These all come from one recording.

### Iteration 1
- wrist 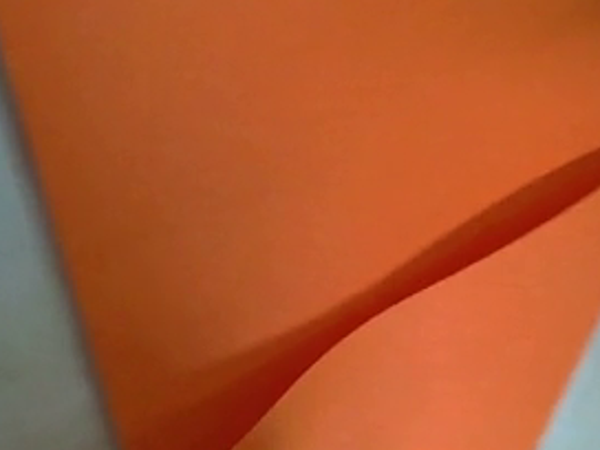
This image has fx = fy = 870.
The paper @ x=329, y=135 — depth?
Around 96 millimetres
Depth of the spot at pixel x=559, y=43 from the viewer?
Around 113 millimetres
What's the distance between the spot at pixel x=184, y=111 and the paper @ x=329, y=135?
Around 18 millimetres

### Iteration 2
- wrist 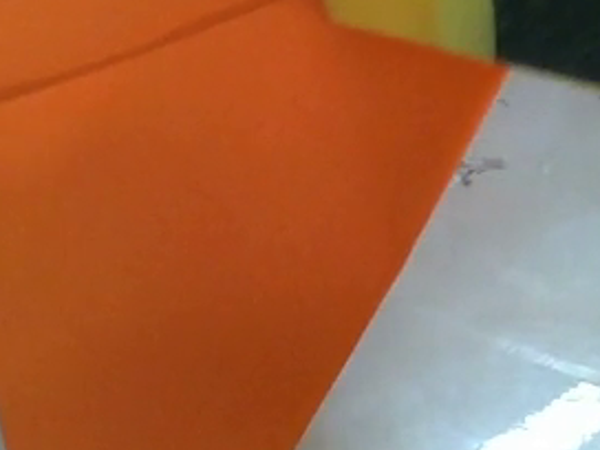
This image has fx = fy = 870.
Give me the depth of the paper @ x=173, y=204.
Around 129 millimetres
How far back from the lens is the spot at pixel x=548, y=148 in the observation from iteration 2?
Around 142 millimetres
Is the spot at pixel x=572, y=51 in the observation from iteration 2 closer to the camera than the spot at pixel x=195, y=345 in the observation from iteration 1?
Yes

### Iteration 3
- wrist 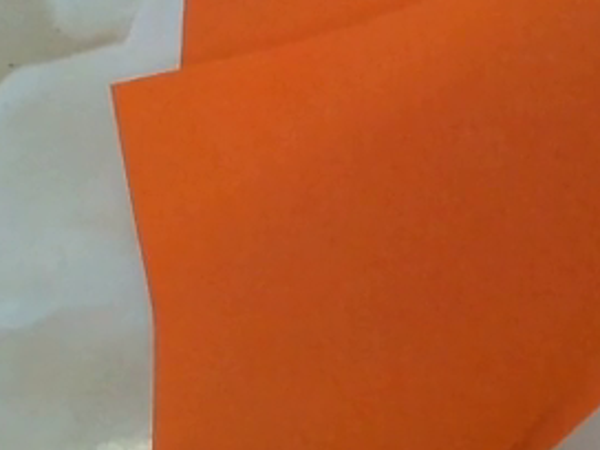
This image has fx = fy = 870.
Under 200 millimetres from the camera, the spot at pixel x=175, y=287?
Yes
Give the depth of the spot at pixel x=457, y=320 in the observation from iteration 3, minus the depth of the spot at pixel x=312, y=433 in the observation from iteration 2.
-33 millimetres
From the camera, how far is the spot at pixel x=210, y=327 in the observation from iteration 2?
Around 130 millimetres
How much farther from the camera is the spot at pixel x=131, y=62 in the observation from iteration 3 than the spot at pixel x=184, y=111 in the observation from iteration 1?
34 millimetres
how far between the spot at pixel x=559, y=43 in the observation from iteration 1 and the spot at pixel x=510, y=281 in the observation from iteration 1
Around 32 millimetres
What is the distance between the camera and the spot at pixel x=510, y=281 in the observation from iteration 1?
Around 119 millimetres
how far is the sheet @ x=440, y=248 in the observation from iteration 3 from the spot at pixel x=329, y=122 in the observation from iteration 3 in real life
Around 20 millimetres
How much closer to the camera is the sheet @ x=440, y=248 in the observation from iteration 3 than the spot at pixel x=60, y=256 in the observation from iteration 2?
24 millimetres
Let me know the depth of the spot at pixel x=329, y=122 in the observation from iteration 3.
Around 107 millimetres
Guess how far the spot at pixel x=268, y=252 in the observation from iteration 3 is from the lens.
Around 106 millimetres
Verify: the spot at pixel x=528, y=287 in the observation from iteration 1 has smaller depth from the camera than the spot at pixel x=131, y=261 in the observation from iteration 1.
No
